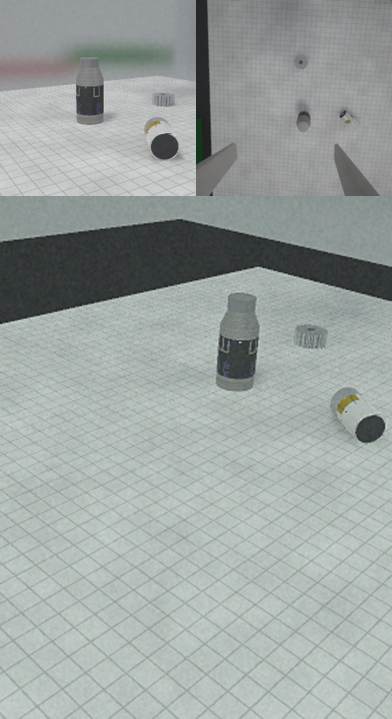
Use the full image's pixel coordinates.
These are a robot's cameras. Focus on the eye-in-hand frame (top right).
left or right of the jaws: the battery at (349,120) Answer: right
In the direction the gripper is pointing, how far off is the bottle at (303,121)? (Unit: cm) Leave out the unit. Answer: 21.5
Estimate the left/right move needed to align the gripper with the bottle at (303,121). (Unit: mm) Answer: 11 to the right
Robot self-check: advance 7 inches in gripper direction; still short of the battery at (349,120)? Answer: yes
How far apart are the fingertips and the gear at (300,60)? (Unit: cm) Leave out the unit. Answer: 32.2
